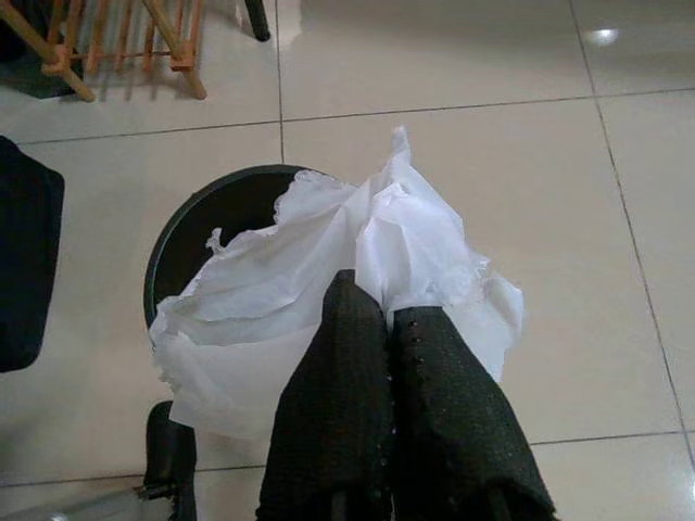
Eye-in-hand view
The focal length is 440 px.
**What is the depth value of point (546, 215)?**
705 mm.

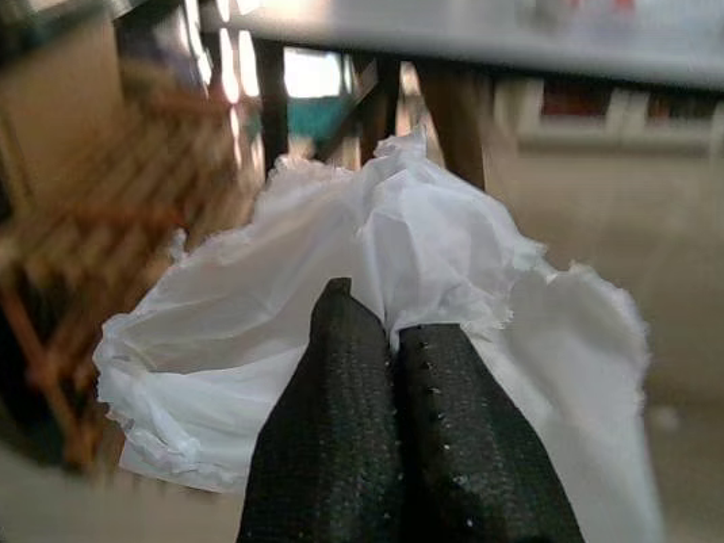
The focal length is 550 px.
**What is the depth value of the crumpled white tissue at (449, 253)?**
101 mm.

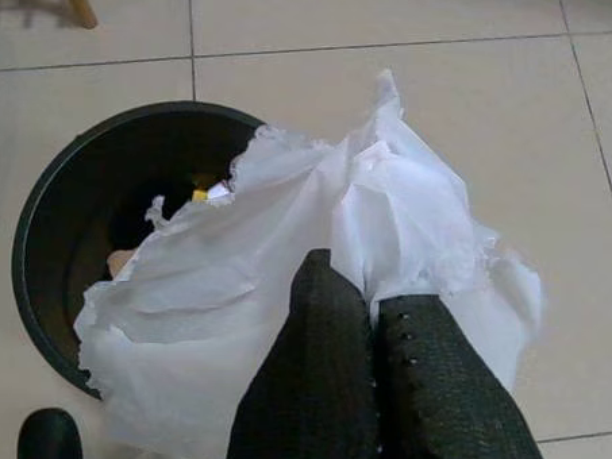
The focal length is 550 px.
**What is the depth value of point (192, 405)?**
134 mm.

